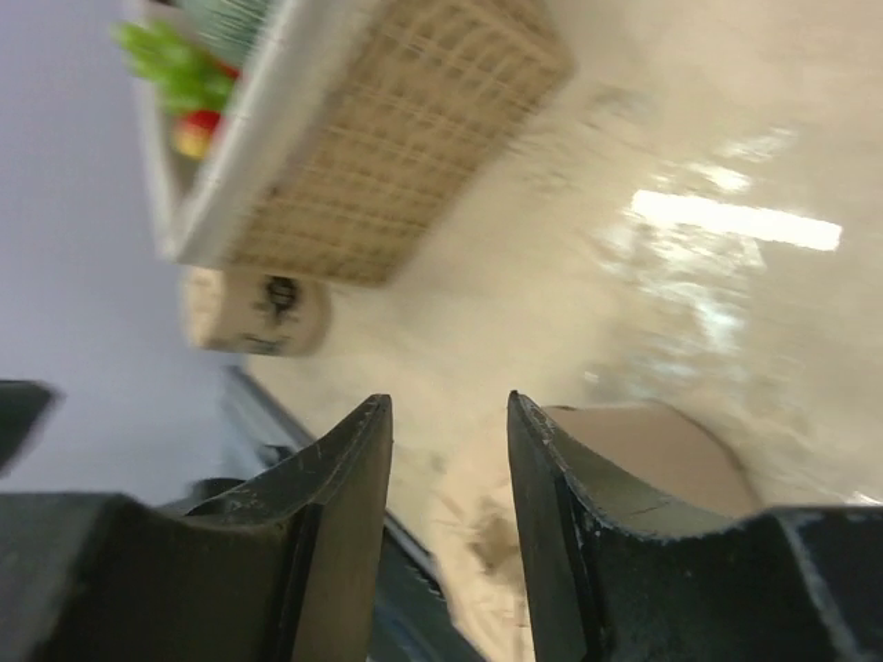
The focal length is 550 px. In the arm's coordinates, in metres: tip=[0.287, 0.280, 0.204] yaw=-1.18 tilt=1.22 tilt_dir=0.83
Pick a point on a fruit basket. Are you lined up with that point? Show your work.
Fruit basket: pixel (369, 109)
Going straight down, the gripper lands at: (731, 410)
Error right in the image: about -0.141 m
Error up in the image: about 0.174 m
Image right, in the arm's axes = (cos(yaw), sin(yaw)) = (cos(-1.18), sin(-1.18)) = (0.381, -0.925)
Image up, in the arm's axes = (-sin(yaw), cos(yaw)) = (0.925, 0.381)
Move = error right * image right + error up * image up = -0.141 * (0.381, -0.925) + 0.174 * (0.925, 0.381) = (0.107, 0.197) m
Goal = tip + move = (0.287, 0.280) + (0.107, 0.197) = (0.394, 0.477) m
Distance to move = sqrt(0.107^2 + 0.197^2) = 0.224 m
Lined up (within 0.02 m)? 0.224 >= 0.02, so no
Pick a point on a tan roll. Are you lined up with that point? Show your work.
Tan roll: pixel (237, 311)
Going straight down, the gripper lands at: (731, 410)
Error right in the image: about -0.391 m
Error up in the image: about 0.093 m
Image right, in the arm's axes = (cos(yaw), sin(yaw)) = (cos(-1.18), sin(-1.18)) = (0.381, -0.925)
Image up, in the arm's axes = (-sin(yaw), cos(yaw)) = (0.925, 0.381)
Move = error right * image right + error up * image up = -0.391 * (0.381, -0.925) + 0.093 * (0.925, 0.381) = (-0.063, 0.397) m
Goal = tip + move = (0.287, 0.280) + (-0.063, 0.397) = (0.224, 0.677) m
Distance to move = sqrt((-0.063)^2 + 0.397^2) = 0.402 m
Lined up (within 0.02 m)? 0.402 >= 0.02, so no
